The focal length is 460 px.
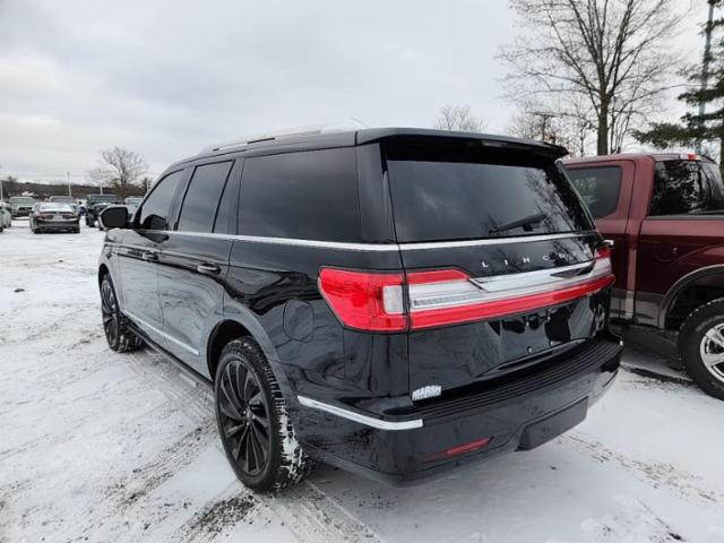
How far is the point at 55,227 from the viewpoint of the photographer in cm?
2173

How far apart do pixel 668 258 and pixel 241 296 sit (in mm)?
3448

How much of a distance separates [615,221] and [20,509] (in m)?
4.75

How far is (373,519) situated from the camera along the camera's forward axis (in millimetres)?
2297

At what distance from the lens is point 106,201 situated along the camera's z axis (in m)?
32.9

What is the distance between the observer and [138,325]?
4121mm

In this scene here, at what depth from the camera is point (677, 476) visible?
2613 mm

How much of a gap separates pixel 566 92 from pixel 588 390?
19527 mm

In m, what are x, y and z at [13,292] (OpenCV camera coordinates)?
(-6.05, 0.36, 8.02)

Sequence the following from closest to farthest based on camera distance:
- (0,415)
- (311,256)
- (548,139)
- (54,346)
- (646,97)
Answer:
1. (311,256)
2. (0,415)
3. (54,346)
4. (646,97)
5. (548,139)

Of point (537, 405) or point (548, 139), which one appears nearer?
point (537, 405)

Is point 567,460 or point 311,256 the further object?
point 567,460

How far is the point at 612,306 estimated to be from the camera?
13.7 ft

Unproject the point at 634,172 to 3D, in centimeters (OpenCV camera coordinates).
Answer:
(244, -89, 414)

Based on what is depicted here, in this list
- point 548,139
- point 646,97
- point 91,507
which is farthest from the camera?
point 548,139

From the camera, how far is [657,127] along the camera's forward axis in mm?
17688

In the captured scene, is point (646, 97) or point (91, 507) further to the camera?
point (646, 97)

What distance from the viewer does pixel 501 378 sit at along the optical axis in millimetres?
2014

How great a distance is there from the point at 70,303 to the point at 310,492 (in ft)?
21.0

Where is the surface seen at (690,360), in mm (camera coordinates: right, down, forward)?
(2633, 712, 3705)

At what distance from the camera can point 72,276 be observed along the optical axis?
31.8 ft

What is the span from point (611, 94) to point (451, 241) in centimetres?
1885

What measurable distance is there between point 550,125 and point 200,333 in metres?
22.0
